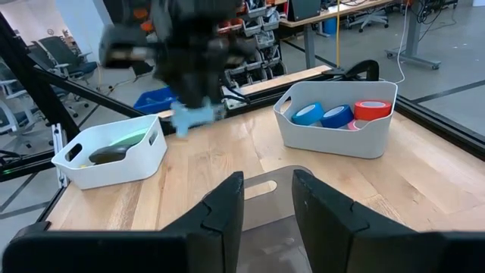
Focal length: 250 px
> With pixel columns counted from the left edge, is the blue tape roll at pixel (339, 116)'s column minus the centre column negative or positive?
A) negative
B) positive
B
> Right or left: which direction should I push the blue tape roll at pixel (339, 116) to close its gap with the photo's centre line?
A) left
B) right
A
